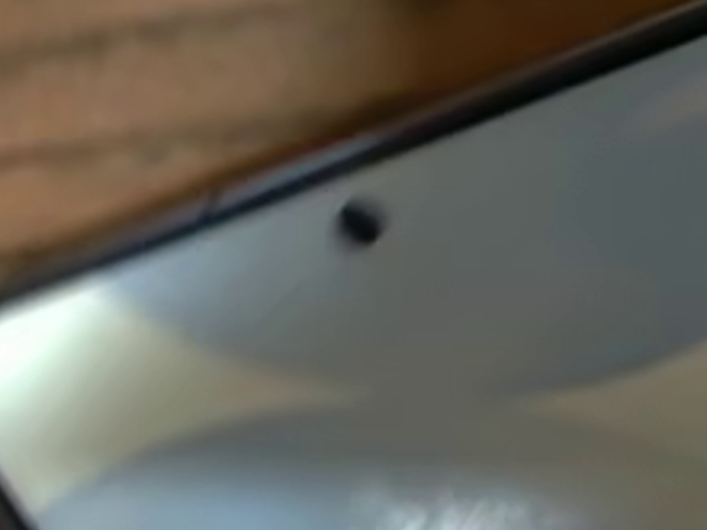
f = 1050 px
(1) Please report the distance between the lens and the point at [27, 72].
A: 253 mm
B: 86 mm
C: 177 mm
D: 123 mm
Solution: B
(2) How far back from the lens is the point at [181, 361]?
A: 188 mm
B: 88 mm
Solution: B
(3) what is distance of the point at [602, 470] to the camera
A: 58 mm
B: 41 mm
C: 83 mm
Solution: C
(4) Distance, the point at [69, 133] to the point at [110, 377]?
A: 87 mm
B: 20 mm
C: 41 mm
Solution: B
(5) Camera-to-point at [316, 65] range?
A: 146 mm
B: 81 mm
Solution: B
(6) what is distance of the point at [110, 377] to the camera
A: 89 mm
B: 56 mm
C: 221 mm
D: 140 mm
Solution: A
